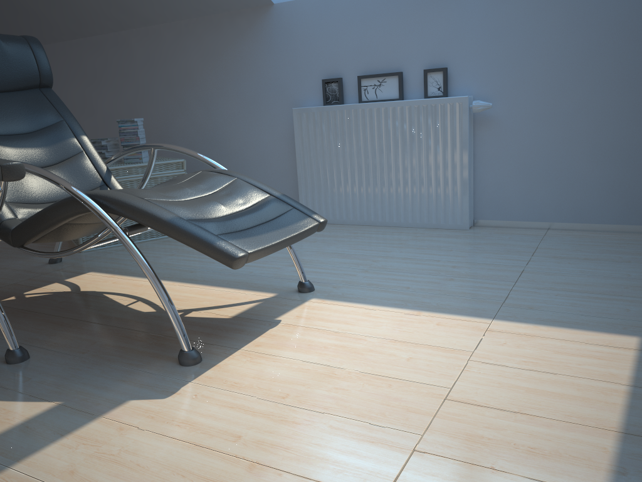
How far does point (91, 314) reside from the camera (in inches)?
92.5

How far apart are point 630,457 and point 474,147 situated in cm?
244

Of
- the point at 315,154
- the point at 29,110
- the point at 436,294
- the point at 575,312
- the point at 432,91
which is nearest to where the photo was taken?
the point at 575,312

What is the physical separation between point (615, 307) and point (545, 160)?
1391 mm

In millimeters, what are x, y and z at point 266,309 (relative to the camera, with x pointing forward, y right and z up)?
(2261, -221, -279)

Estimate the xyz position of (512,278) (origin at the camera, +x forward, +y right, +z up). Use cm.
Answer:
(245, 84, -16)

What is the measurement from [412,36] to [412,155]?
73cm

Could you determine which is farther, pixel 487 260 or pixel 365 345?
pixel 487 260

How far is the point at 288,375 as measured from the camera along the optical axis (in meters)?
1.68

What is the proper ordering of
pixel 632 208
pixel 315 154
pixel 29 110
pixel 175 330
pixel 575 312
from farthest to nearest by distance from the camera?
pixel 315 154 > pixel 632 208 > pixel 29 110 > pixel 575 312 > pixel 175 330

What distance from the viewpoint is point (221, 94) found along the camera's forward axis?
4.21 m

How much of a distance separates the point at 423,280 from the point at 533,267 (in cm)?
54

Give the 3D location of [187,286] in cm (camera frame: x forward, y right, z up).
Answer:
(265, -64, -22)

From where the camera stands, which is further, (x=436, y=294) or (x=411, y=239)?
(x=411, y=239)

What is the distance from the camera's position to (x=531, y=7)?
3074 mm

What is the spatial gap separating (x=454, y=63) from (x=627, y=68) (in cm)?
92

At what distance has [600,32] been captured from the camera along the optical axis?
2947 mm

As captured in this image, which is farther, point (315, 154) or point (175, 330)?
point (315, 154)

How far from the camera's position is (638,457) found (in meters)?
1.20

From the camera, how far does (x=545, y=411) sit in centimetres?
140

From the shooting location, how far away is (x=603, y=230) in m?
3.16

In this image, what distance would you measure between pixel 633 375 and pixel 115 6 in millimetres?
4171

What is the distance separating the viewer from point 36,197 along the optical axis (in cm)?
247
